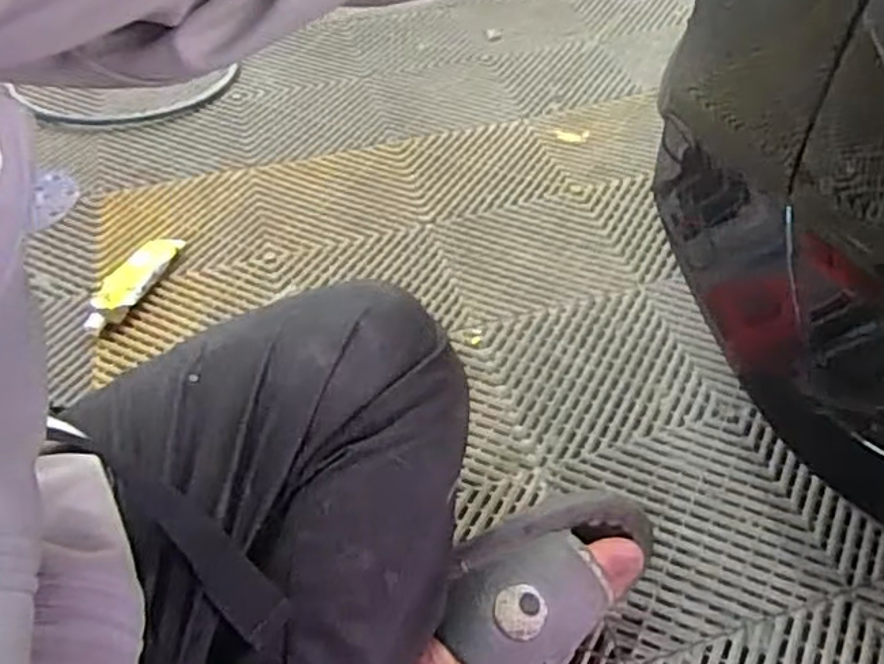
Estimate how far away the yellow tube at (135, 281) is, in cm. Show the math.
Opposite edges: (168, 238), (85, 330)
Actual span ≈ 14.5 cm
Span in pixels = sqrt((168 - 85)^2 + (330 - 238)^2) = 124 px
Focal length ≈ 830 px
Depth = focal length * actual span / span in pixels = 830 * 14.5 / 124 = 97.1 cm
